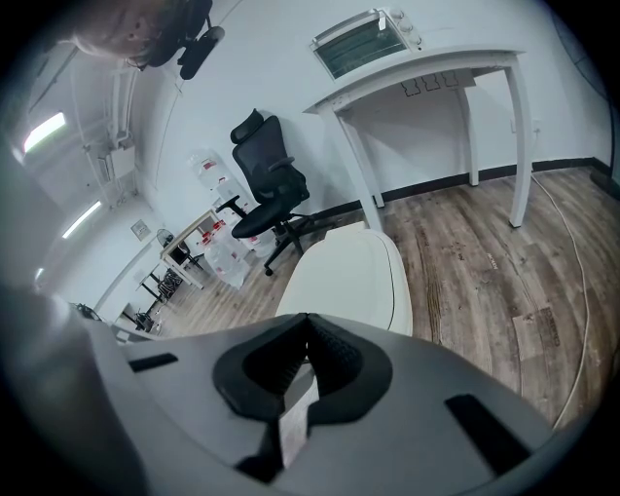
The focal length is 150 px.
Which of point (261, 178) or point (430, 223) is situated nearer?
point (430, 223)

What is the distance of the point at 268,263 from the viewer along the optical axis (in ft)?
3.583

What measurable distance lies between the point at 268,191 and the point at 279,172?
20.8 cm

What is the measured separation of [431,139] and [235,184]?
1750 millimetres

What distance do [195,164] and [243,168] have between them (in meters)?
0.629

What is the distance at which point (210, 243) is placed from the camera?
1.145 meters

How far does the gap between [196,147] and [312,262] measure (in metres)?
2.014

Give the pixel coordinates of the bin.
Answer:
(355, 278)

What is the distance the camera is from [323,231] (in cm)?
120.5

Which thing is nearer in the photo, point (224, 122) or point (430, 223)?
point (430, 223)

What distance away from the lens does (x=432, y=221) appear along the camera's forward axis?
0.671 meters

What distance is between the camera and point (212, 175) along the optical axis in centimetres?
125.3

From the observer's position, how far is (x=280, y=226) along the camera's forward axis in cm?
102.7

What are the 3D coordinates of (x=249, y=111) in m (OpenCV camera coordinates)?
(-0.491, -1.092, 0.863)

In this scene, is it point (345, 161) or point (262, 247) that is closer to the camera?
point (345, 161)

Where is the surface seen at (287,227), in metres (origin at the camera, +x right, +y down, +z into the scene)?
(-0.165, -0.150, 1.063)

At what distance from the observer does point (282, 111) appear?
0.821 meters

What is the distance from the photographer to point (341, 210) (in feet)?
4.106
